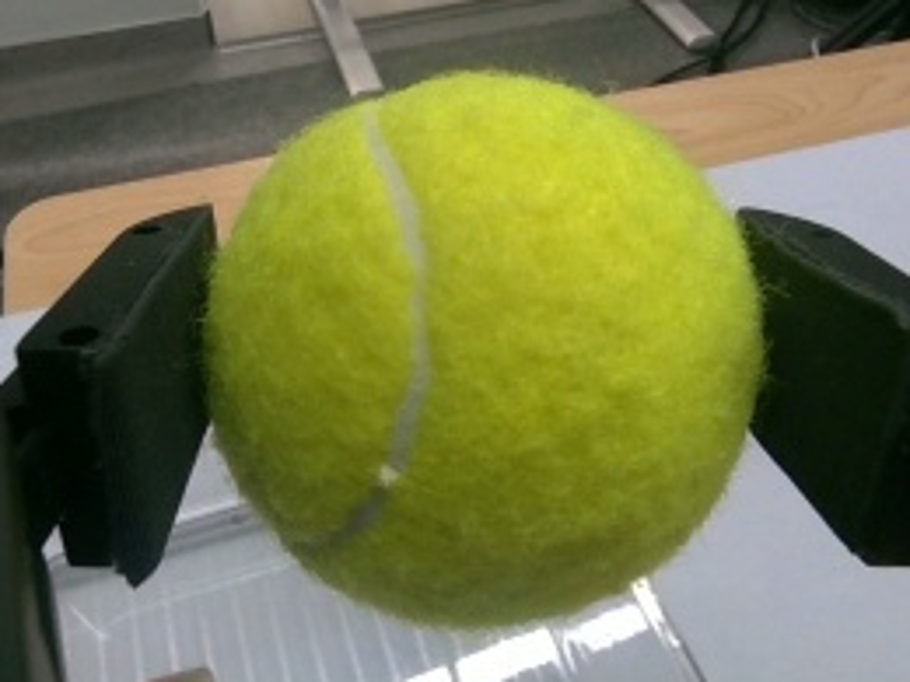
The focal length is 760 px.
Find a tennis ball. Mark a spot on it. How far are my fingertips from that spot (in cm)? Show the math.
Where the fingertips would meet: at (456, 292), depth ≈ 10.8 cm
Tennis ball: at (481, 337), depth ≈ 7.7 cm
Forward = object depth - fingertip depth = 7.7 - 10.8 = -3.1 cm
Right of the fingertips ≈ 0.1 cm
Down from the fingertips ≈ 0.6 cm
Straight-line distance = sqrt(forward^2 + right^2 + down^2) = sqrt((-3.1)^2 + 0.1^2 + 0.6^2) = 3.2 cm
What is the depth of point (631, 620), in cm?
23.8
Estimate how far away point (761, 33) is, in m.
1.819
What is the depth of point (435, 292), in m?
0.078
